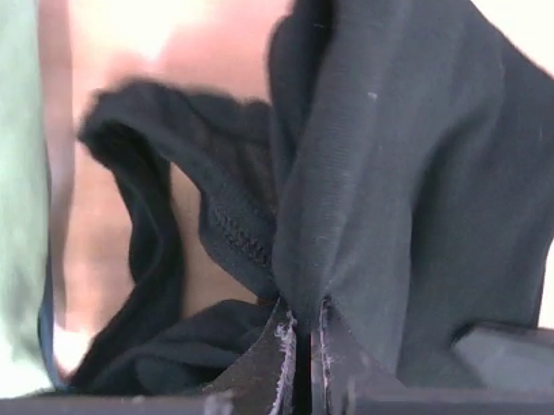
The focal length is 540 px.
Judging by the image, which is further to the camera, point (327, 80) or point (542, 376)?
point (542, 376)

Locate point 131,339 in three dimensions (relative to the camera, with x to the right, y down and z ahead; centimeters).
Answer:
(-6.0, 5.5, 22.3)

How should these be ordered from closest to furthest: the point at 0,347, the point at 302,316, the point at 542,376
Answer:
1. the point at 302,316
2. the point at 542,376
3. the point at 0,347

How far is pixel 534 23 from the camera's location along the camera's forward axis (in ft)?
0.92

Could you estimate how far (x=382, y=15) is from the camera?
153mm

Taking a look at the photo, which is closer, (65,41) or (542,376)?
(542,376)

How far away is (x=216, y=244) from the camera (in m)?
0.20

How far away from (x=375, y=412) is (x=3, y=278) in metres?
0.19

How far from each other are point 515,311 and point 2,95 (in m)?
0.19

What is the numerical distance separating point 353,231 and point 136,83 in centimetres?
10.5

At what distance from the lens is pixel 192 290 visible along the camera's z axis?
0.24 meters

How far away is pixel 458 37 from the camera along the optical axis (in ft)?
0.63

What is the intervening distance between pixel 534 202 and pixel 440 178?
3.9cm

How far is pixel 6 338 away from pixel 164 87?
11.1 cm

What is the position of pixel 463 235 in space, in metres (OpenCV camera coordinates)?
(0.074, 0.011, 0.206)

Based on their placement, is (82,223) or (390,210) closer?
(390,210)

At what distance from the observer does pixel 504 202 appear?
0.674 feet

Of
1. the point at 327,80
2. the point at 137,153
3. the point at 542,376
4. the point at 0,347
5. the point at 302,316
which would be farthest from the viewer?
the point at 137,153

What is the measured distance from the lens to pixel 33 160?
190 millimetres

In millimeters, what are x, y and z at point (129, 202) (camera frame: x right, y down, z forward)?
(-61, -2, 227)

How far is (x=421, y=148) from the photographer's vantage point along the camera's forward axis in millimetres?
197

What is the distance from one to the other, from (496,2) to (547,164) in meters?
0.11

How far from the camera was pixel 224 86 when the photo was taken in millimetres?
232
